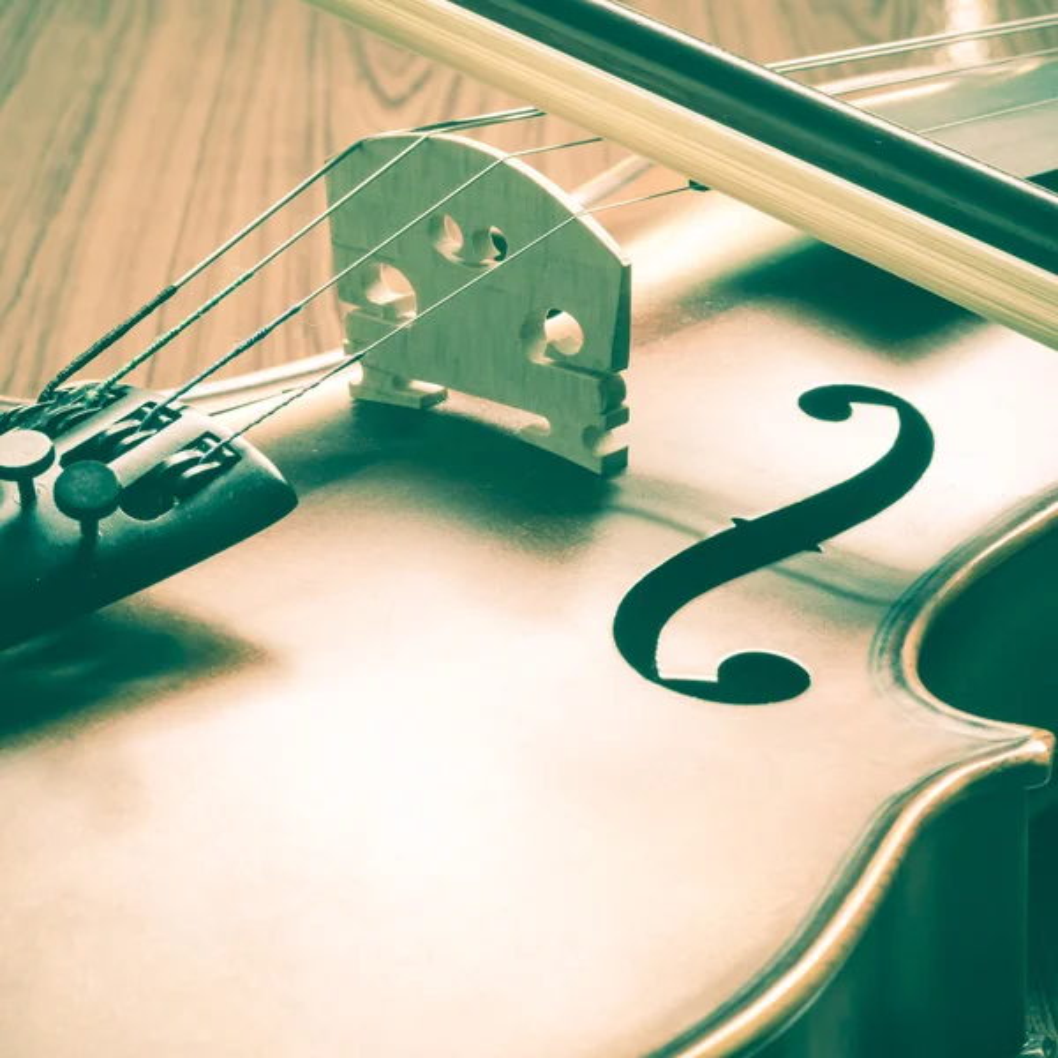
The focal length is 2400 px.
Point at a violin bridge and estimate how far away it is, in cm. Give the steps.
Pixel: (512, 304)
Endpoints: (346, 159), (625, 445)
Size in the image = sqrt((625 - 346)^2 + (445 - 159)^2) = 400 px
True size ≈ 4.7 cm
Depth = focal length * true size / size in the image = 2400 * 4.7 / 400 = 28.2 cm
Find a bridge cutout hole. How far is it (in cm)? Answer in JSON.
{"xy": [468, 245], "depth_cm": 28.9}
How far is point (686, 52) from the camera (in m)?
0.26
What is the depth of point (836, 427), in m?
0.29
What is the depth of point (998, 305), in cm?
25.4
